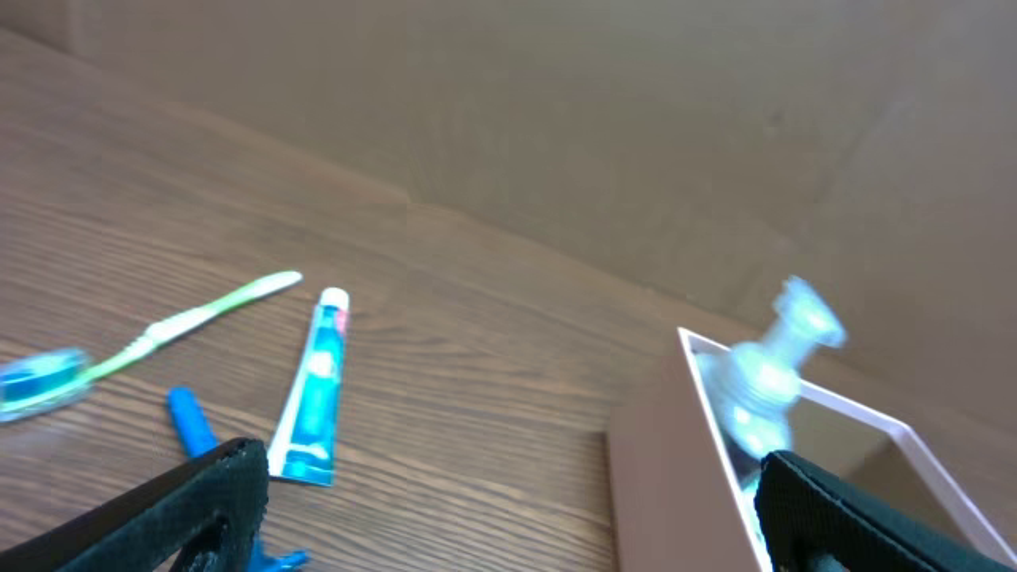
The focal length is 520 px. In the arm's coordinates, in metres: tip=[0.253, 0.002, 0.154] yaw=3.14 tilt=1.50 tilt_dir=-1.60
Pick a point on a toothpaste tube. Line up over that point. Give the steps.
Toothpaste tube: at (305, 431)
Where the gripper would land: below the picture
Gap right in the picture ~ -0.047 m
Gap up in the picture ~ 0.126 m
Picture right, in the arm's axes = (cos(yaw), sin(yaw)) = (cos(3.14), sin(3.14)) = (-1.000, 0.002)
Picture up, in the arm's axes = (-sin(yaw), cos(yaw)) = (-0.002, -1.000)
Move = gap right * picture right + gap up * picture up = -0.047 * (-1.000, 0.002) + 0.126 * (-0.002, -1.000) = (0.047, -0.126) m
New position = tip + move = (0.253, 0.002) + (0.047, -0.126) = (0.300, -0.124) m
Distance to move = sqrt(0.047**2 + (-0.126)**2) = 0.134 m
Already lined up (within 0.02 m)? 0.134 >= 0.02, so no
